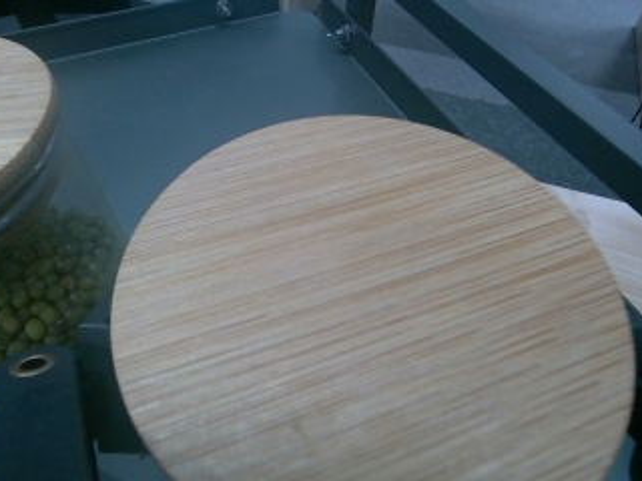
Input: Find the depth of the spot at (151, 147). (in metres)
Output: It's about 0.201 m away.
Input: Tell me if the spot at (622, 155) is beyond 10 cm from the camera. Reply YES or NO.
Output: YES
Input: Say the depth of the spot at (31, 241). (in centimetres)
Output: Its depth is about 8.5 cm.
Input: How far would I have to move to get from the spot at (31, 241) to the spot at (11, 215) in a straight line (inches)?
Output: It's about 0.4 in.
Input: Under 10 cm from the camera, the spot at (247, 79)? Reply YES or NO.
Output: NO
